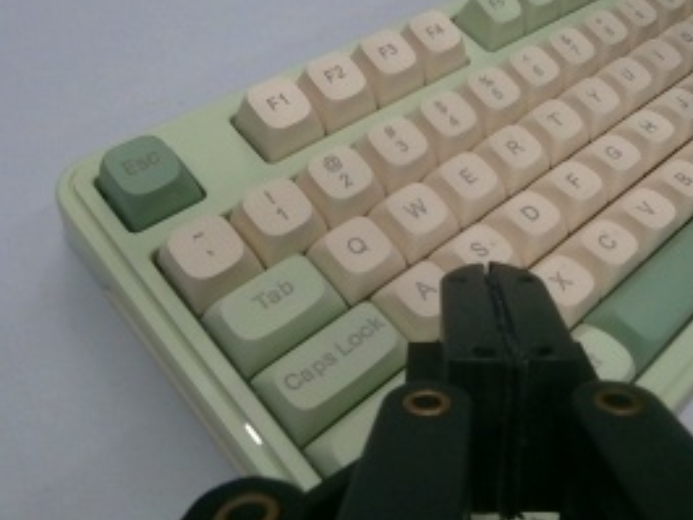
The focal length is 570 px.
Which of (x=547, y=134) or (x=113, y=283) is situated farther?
(x=547, y=134)

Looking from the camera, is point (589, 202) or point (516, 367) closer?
point (516, 367)

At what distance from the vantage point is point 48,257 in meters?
0.173

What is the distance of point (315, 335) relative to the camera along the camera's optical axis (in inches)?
5.10

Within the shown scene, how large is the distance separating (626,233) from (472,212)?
41 mm

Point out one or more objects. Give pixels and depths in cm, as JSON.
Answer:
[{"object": "keyboard", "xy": [500, 163], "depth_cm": 15.5}]

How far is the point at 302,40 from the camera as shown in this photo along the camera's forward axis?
0.233 meters

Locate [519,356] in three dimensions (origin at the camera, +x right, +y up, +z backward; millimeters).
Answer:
(23, -13, -74)

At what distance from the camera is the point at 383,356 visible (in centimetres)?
12.2

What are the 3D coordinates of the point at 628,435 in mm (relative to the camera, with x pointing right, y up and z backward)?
(32, -20, -59)

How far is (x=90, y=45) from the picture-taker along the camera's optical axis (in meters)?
0.228

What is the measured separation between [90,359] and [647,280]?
14.5 centimetres

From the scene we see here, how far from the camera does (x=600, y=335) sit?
12.6cm

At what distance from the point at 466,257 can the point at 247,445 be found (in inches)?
2.58

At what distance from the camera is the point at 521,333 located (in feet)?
0.253

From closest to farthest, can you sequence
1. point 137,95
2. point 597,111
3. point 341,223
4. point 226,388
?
point 226,388, point 341,223, point 597,111, point 137,95

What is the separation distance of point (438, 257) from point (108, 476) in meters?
0.092

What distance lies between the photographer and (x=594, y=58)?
180mm
